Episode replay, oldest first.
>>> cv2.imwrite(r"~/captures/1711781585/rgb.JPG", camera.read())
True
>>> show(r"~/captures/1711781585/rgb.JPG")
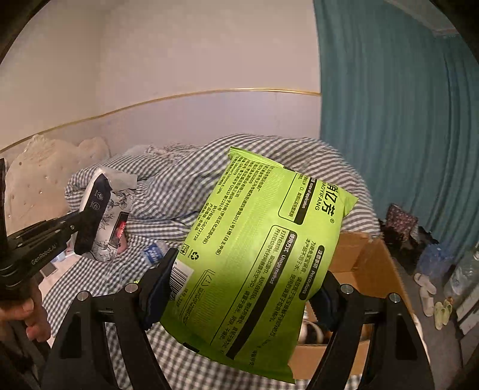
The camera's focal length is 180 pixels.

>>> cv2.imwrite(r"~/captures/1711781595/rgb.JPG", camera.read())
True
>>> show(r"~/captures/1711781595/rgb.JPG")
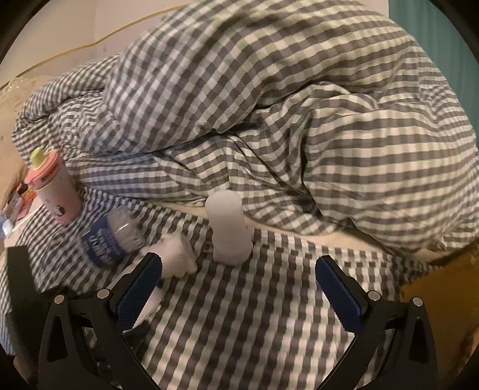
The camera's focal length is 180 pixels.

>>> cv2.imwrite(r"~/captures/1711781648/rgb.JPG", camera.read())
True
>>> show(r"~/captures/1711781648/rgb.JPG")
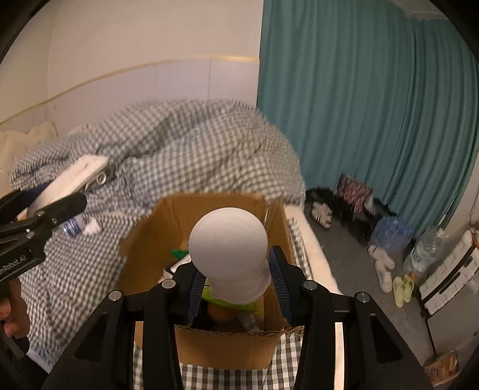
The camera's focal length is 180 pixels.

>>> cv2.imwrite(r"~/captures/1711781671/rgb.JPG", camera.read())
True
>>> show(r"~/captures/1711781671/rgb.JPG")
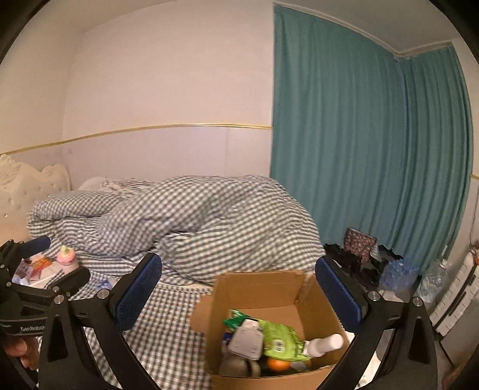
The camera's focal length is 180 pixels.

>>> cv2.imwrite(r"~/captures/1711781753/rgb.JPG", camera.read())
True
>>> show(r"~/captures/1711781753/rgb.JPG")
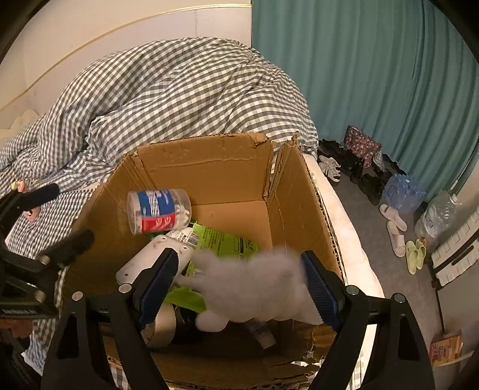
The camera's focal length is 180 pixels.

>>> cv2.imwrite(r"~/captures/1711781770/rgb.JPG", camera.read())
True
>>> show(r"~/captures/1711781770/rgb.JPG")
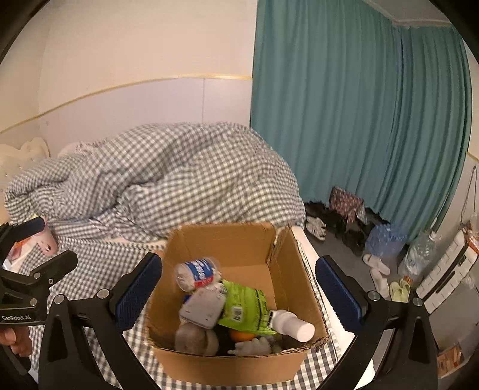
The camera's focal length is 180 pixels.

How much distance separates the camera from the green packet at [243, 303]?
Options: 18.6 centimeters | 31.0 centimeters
31.0 centimeters
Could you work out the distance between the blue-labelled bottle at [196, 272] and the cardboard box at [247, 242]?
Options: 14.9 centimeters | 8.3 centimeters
14.9 centimeters
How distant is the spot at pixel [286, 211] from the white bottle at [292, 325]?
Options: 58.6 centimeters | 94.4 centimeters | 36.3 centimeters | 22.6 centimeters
36.3 centimeters
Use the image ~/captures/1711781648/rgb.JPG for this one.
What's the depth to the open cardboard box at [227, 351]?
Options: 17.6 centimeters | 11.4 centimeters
17.6 centimeters
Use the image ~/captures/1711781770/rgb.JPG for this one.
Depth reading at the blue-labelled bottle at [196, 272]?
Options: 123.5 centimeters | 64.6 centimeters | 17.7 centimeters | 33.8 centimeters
33.8 centimeters
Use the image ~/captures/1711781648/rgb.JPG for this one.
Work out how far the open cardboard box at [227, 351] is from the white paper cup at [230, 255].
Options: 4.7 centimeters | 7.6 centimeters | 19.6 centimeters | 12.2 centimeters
19.6 centimeters
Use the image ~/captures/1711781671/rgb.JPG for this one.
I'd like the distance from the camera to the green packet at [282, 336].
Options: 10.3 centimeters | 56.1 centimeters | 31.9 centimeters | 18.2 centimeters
31.9 centimeters
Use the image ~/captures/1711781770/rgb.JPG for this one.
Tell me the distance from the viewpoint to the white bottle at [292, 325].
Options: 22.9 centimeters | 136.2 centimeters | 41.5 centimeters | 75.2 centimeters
22.9 centimeters
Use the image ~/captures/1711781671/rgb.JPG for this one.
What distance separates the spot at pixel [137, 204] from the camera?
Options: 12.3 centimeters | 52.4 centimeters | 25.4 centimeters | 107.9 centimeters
52.4 centimeters
